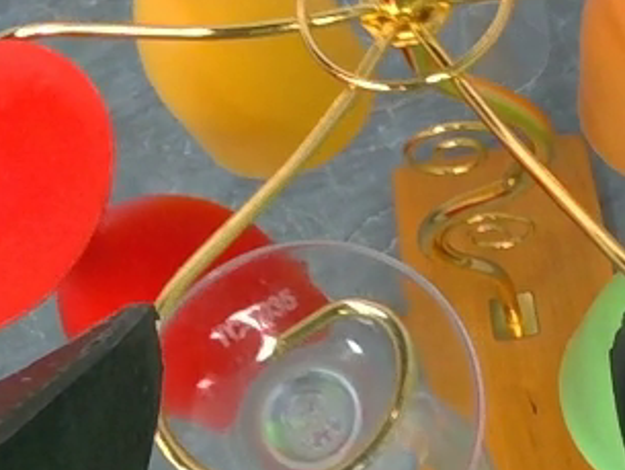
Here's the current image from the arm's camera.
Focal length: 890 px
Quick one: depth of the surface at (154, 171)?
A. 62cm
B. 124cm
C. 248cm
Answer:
A
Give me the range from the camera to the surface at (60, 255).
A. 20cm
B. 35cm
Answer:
A
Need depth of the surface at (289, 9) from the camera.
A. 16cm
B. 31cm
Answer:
B
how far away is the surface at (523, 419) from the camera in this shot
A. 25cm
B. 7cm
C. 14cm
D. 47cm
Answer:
D
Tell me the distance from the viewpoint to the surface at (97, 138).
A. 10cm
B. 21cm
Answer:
B
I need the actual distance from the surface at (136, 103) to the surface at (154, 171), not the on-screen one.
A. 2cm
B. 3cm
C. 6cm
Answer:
C
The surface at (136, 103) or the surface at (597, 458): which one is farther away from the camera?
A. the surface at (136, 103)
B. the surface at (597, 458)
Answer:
A
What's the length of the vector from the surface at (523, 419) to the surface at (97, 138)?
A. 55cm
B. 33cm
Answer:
B
